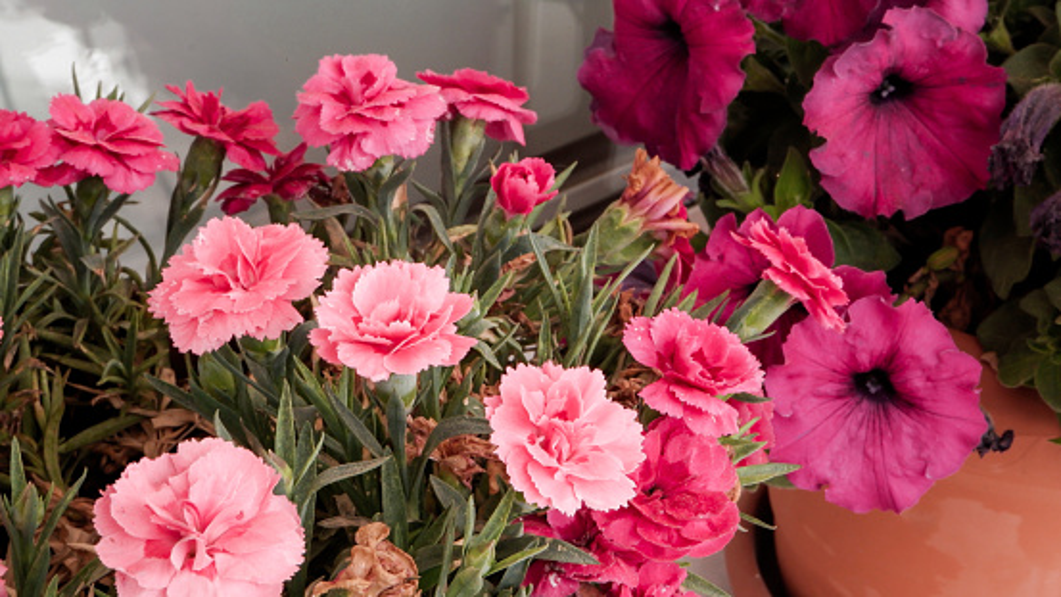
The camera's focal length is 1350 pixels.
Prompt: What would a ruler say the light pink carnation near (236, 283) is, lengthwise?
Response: Approximately 4.6 cm

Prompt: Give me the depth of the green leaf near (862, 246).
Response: Approximately 49.4 cm

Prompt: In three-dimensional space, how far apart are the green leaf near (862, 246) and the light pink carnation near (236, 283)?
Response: Approximately 25.1 cm

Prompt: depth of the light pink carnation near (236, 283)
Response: Approximately 33.7 cm

